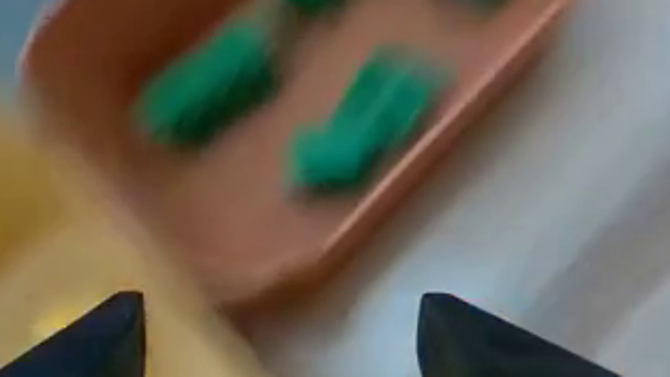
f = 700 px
measured depth of the point at (561,50) ... 0.30 m
the point at (339,159) camera depth ... 0.28 m
the point at (412,333) distance to camera ... 0.27 m
depth at the point at (215,208) ... 0.30 m
